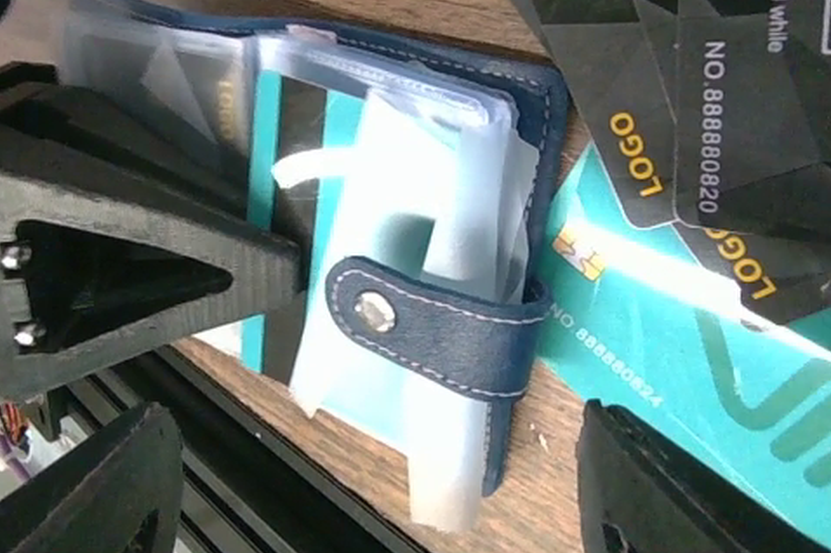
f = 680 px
Question: Relative to the black VIP card at x=802, y=56, is a rightward gripper move in the camera view a move away from or toward it?
Answer: Toward

Question: Holding the black VIP card at x=802, y=56 still, which way must the gripper be shifted, left or right as the camera sees it, to end up at the black VIP card at x=802, y=56?
Answer: Right

